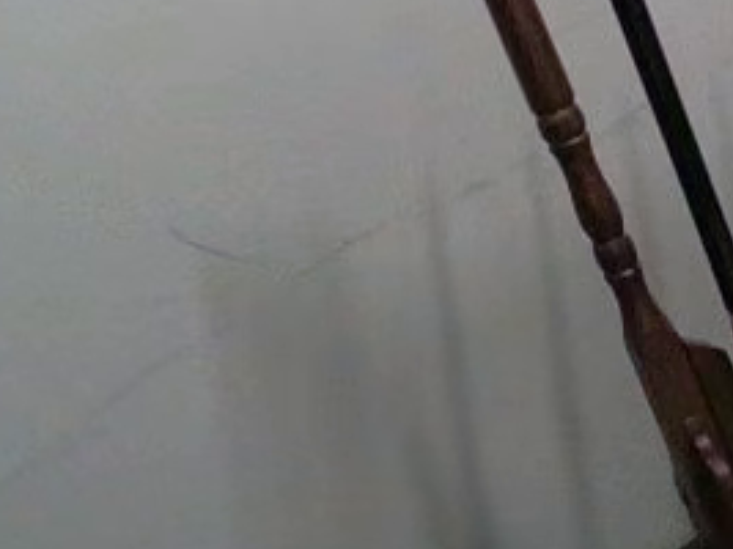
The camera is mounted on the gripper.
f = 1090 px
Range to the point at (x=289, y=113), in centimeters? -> 37
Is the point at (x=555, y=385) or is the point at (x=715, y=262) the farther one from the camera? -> point at (x=555, y=385)
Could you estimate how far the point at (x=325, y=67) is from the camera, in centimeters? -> 36
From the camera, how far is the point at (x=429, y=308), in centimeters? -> 39
